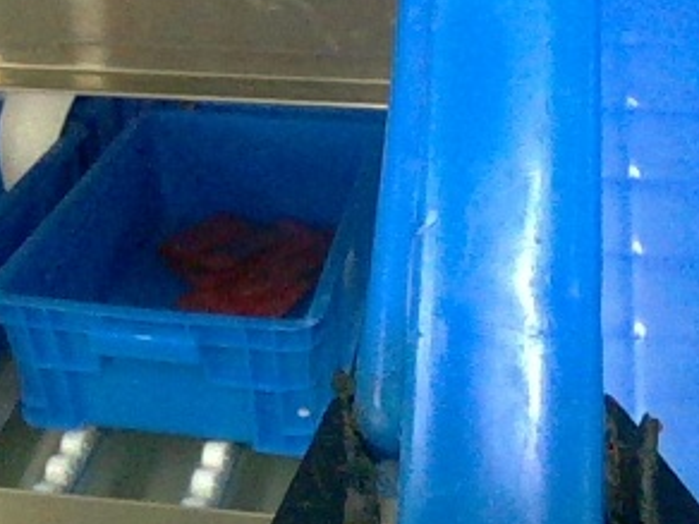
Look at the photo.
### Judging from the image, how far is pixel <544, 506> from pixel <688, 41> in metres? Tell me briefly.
Approximately 0.214 m.

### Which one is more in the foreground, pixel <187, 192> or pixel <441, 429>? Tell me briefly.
Pixel <441, 429>.

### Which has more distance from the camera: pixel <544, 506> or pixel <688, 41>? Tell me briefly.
Pixel <688, 41> is further.

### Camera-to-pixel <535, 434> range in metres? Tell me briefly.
0.075 m, roughly.

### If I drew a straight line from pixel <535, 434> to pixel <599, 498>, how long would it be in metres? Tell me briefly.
Around 0.007 m.

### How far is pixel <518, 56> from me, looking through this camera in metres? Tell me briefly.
The camera is 0.086 m from pixel <518, 56>.

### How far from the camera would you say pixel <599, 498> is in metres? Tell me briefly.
The camera is 0.076 m from pixel <599, 498>.

